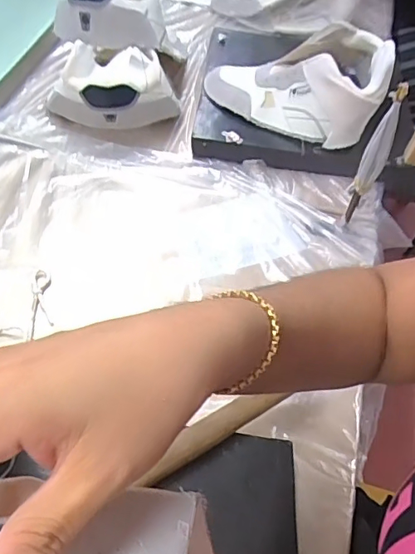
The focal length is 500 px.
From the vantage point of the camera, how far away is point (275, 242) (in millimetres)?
592

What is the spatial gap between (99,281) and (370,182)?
0.986ft

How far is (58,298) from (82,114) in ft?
0.965

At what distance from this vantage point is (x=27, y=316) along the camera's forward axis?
492 mm

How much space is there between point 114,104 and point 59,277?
9.92 inches

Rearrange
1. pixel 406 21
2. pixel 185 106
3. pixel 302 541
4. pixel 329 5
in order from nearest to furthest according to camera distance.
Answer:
pixel 302 541, pixel 185 106, pixel 329 5, pixel 406 21

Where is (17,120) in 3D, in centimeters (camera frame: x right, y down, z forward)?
(-25.8, -21.0, 68.8)

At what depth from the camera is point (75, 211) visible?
1.934ft

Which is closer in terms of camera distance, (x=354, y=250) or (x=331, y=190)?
(x=354, y=250)

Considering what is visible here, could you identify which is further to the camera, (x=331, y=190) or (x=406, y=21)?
(x=406, y=21)

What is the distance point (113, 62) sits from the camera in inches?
26.87

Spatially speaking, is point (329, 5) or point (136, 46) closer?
point (136, 46)

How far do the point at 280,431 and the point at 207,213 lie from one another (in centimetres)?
28.7

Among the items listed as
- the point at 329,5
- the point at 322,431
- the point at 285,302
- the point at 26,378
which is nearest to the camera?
the point at 26,378

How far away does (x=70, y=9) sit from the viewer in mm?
677

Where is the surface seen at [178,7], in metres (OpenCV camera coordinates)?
(-0.055, -0.471, 0.940)

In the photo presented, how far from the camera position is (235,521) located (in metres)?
0.366

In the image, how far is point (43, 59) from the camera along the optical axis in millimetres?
796

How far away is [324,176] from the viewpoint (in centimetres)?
68.6

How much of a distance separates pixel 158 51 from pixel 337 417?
511mm

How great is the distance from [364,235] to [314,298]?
0.371m

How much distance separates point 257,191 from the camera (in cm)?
64.8

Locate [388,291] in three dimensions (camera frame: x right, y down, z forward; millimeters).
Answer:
(115, 10, 331)
